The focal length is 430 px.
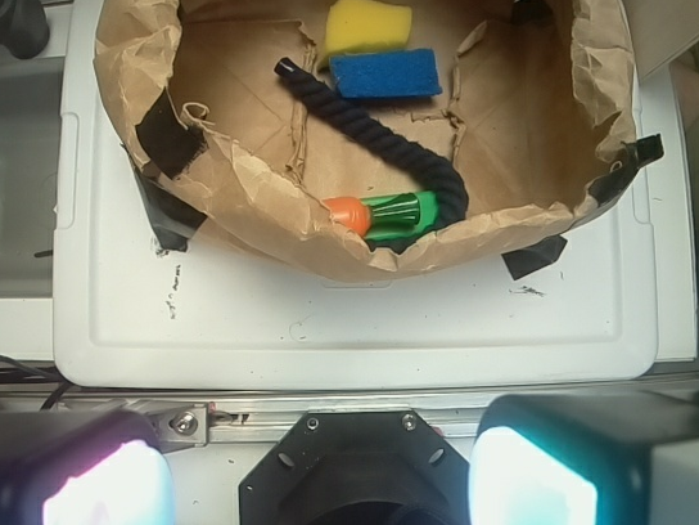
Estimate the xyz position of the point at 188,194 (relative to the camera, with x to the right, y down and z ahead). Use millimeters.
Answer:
(-67, -29, 174)

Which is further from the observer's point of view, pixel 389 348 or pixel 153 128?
pixel 389 348

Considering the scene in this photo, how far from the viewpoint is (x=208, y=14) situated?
28.5 cm

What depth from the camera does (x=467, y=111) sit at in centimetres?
30.0

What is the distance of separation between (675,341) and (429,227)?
0.196m

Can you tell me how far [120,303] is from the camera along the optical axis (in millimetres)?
267

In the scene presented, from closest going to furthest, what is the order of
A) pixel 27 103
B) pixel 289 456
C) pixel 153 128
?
pixel 153 128 → pixel 289 456 → pixel 27 103

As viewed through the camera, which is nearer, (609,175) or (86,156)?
(609,175)

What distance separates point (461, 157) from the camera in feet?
0.973

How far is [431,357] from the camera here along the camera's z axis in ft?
0.921

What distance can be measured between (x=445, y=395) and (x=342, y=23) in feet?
0.815

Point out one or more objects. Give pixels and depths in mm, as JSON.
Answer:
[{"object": "blue sponge", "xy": [387, 75], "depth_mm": 276}]

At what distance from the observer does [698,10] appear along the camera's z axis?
25.7 cm

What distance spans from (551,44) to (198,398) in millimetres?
330

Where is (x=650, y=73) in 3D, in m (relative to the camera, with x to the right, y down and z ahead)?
(0.217, -0.136, 0.308)

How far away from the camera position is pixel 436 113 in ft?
0.984

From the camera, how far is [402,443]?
25.1cm

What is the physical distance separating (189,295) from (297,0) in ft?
0.709
